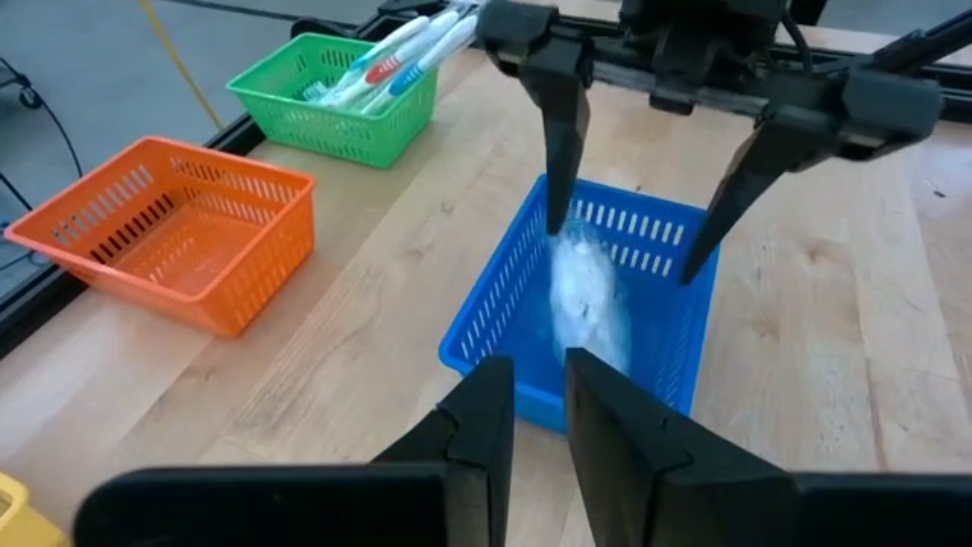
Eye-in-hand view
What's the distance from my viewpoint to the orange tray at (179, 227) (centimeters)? About 36.6 centimetres
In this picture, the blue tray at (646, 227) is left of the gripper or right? Right
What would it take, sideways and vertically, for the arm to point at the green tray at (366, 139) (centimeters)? Left: 10.8 centimetres and up: 2.7 centimetres
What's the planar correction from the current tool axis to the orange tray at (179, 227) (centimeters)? Left: 24.4 centimetres and down: 3.3 centimetres
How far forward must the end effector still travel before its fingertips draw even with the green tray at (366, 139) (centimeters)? About 30.2 centimetres
